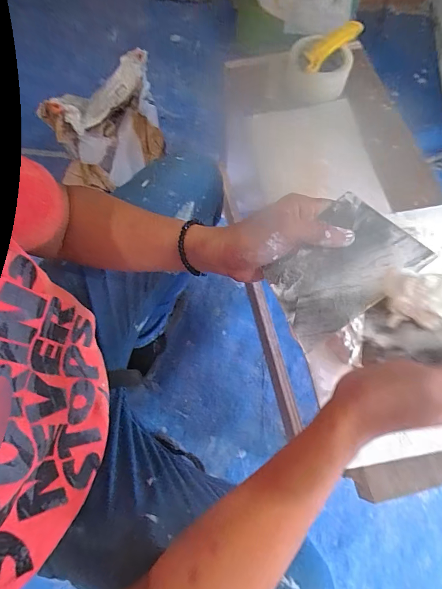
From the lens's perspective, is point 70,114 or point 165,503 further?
point 70,114

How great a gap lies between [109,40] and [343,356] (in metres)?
1.352

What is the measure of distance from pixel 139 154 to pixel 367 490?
0.796 metres

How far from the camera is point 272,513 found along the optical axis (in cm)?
29.3

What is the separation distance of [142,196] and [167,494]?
0.397 m

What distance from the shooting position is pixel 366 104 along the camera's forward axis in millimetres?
612

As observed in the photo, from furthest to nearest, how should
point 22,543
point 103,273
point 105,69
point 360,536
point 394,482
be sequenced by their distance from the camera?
point 105,69 > point 360,536 > point 103,273 > point 394,482 > point 22,543

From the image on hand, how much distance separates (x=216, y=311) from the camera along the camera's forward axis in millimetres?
913

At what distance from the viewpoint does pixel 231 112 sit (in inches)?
25.61

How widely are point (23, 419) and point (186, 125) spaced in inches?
40.67

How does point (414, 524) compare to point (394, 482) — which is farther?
point (414, 524)

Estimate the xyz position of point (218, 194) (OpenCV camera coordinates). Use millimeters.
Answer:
(-4, -155, 567)

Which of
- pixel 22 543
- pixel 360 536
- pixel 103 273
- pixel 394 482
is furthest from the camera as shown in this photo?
pixel 360 536

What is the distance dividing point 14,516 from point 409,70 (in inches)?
59.18

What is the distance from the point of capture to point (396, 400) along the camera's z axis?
26.5 centimetres

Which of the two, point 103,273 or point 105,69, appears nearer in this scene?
point 103,273

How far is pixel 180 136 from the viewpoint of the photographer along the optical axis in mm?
1110

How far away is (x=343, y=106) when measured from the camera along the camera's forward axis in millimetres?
588

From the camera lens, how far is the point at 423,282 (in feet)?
0.966

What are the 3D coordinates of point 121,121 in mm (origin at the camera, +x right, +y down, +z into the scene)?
(-229, -398, 845)

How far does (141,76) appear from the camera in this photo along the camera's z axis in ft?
2.494

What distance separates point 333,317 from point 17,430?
0.291 meters

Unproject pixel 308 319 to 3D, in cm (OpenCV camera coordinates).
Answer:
(8.5, 2.4, 35.3)
